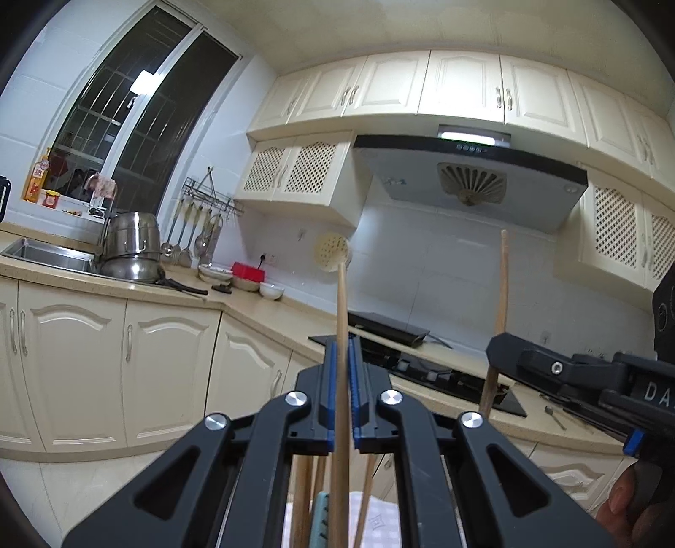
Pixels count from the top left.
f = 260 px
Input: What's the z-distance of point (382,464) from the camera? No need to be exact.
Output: 62cm.
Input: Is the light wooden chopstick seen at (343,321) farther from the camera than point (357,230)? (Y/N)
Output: N.
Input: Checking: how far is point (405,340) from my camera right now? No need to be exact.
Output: 80cm.
